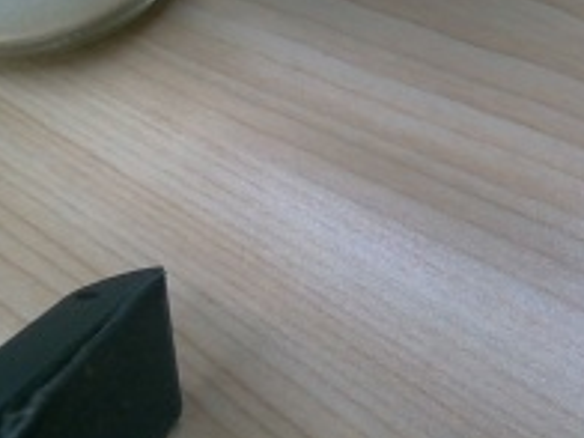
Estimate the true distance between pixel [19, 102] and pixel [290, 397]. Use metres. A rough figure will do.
Close to 0.07 metres.
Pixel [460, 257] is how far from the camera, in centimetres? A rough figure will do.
The camera is 9 centimetres from pixel [460, 257].
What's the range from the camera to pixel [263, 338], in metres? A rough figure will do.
It's roughly 0.08 metres from the lens.
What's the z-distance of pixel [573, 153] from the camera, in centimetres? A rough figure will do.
Looks like 9 centimetres.
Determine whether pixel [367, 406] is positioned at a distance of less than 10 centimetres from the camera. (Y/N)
Y.
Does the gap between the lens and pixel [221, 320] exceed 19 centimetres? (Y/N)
N.
